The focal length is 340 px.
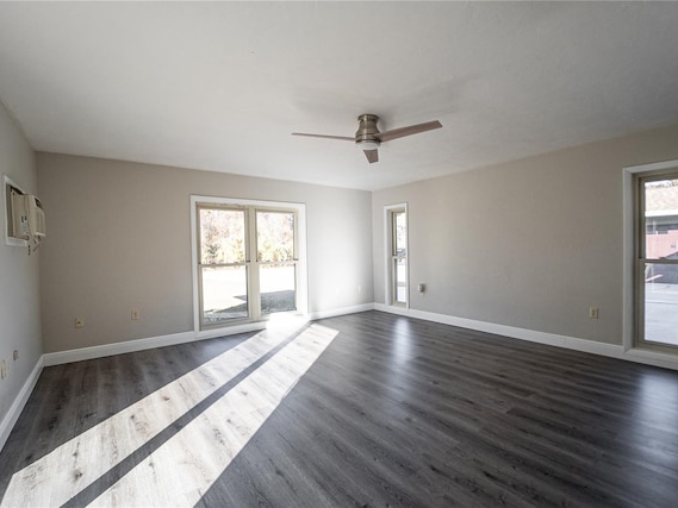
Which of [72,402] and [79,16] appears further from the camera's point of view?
[72,402]

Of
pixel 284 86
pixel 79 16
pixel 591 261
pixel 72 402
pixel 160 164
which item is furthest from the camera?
pixel 160 164

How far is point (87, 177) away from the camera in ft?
14.4

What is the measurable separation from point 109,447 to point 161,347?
2510 mm

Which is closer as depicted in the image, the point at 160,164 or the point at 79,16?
the point at 79,16

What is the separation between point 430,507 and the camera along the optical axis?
5.60 feet

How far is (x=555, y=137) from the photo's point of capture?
367cm

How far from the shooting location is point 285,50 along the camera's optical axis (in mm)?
2096

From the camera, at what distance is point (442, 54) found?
2107 mm

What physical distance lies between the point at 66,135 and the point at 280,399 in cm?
339

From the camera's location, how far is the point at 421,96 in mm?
2694

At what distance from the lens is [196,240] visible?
201 inches

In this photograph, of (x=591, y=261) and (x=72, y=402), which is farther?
(x=591, y=261)

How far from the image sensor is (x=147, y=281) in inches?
187

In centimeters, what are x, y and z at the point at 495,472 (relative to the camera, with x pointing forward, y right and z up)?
(194, 91, -127)

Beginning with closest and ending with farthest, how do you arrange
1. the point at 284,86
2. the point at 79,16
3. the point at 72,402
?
the point at 79,16, the point at 284,86, the point at 72,402

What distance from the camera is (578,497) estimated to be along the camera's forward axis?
5.62 feet

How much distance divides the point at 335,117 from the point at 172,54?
53.8 inches

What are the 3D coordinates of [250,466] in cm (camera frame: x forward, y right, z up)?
(211, -53, -129)

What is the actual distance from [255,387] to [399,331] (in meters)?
2.61

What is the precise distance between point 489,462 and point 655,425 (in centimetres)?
139

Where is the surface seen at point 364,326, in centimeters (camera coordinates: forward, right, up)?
(564, 42, -120)

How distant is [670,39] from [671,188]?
230 centimetres
